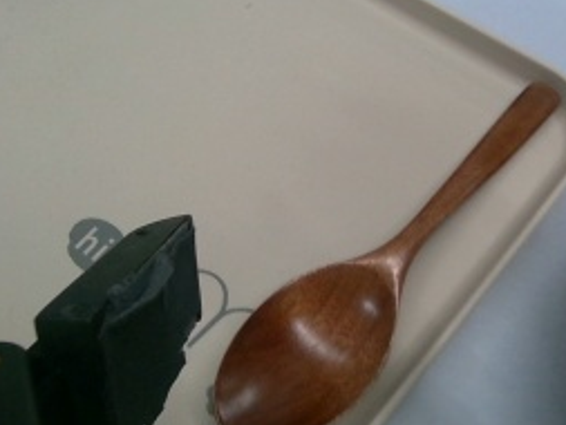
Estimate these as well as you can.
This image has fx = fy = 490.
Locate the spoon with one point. (365, 282)
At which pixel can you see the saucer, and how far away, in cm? There isn't a saucer in this view.
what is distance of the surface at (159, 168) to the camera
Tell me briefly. It's 20.4 cm away.
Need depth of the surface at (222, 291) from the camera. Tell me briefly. It's about 17.4 cm away.
